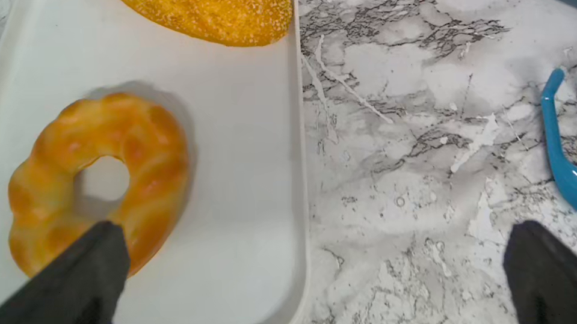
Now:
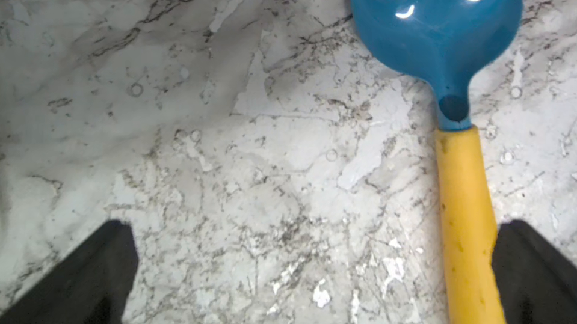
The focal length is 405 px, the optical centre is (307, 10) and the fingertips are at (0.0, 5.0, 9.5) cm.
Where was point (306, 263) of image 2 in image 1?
out of view
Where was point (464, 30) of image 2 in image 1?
out of view
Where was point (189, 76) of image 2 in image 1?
[436, 199]
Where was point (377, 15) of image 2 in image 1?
[572, 181]
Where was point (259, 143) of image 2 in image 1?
[486, 263]
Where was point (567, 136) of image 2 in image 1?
out of view
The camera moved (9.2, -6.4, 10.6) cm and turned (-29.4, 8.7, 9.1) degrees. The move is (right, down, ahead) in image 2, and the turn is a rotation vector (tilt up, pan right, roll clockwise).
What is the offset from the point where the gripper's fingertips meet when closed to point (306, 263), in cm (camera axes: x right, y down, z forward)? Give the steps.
In image 1: out of view, so can't triangulate
Depth ≈ 16.8 cm
Right of the camera ≈ -0.1 cm
Down from the camera ≈ 9.9 cm
From the fingertips = (right, down, depth) - fingertips = (-0.1, 9.9, 16.8) - (0.0, 5.0, 9.5) = (-0.1, 4.9, 7.3) cm
Would closing now pinch that exact spot? no
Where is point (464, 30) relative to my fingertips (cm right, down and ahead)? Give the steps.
In image 1: out of view, so can't triangulate
Depth ≈ 16.2 cm
Right of the camera = (x - centre x) · depth / focal length = (464 - 307) · 16.2 / 405 = 6.3 cm
Down from the camera = (y - centre y) · depth / focal length = (30 - 10) · 16.2 / 405 = 0.8 cm
From the fingertips = (right, down, depth) - fingertips = (6.3, 0.8, 16.2) - (0.0, 5.0, 9.5) = (6.3, -4.2, 6.7) cm
Would closing now pinch that exact spot? no
